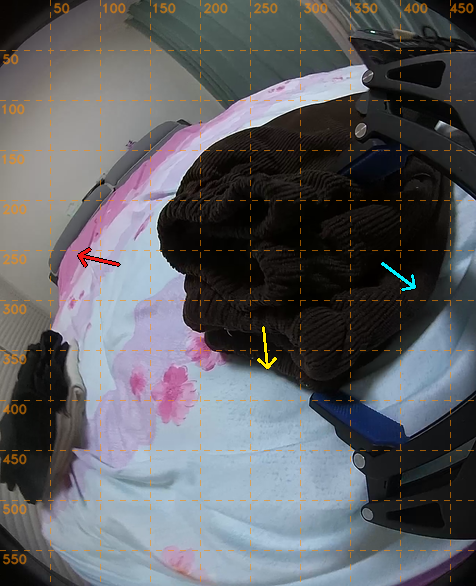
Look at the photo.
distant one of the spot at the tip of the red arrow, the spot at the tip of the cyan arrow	The spot at the tip of the red arrow.
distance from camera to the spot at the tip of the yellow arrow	11 cm.
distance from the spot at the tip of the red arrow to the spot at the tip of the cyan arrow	157 cm.
